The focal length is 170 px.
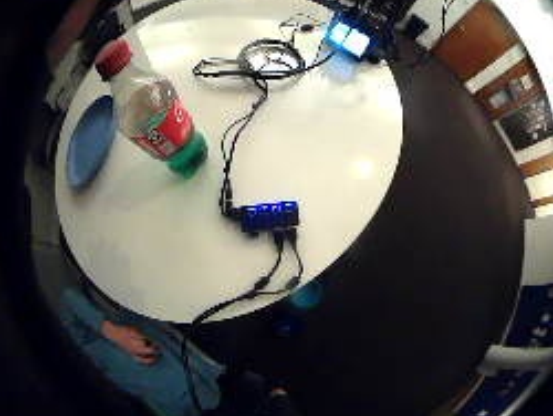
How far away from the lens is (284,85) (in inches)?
12.12

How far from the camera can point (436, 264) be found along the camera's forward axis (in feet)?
2.87

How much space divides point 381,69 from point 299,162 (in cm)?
43.7

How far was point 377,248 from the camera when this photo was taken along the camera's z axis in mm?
959

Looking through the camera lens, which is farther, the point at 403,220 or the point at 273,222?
the point at 403,220

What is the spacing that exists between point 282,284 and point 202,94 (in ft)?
1.31

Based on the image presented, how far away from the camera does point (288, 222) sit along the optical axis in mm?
257

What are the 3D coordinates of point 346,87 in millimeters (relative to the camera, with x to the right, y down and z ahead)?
(157, -290, 312)

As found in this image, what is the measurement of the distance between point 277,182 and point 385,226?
1013mm

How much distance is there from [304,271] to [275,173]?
168 millimetres

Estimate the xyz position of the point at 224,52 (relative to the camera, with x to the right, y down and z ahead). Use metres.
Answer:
(-0.162, -0.394, 0.319)

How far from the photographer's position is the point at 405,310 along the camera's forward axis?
0.88 m

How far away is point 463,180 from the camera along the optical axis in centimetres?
88.2

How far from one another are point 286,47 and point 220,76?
203mm

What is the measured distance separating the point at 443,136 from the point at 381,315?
1.65 m

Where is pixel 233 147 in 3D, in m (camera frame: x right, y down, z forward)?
(-0.070, -0.093, 0.252)

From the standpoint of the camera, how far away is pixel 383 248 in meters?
0.95

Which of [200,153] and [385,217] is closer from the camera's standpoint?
[200,153]

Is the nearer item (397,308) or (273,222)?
(273,222)

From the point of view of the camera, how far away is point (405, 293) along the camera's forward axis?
0.89 metres

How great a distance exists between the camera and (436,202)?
92.8cm
